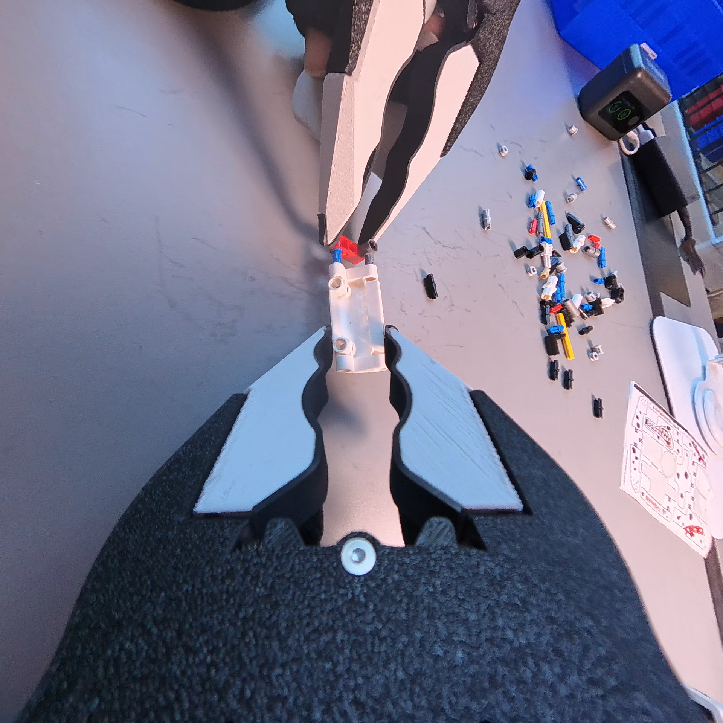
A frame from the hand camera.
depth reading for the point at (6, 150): 11.8 centimeters
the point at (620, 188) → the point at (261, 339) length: 48.6 centimeters
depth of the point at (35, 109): 12.5 centimeters
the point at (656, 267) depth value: 37.7 centimeters
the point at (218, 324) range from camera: 13.9 centimeters
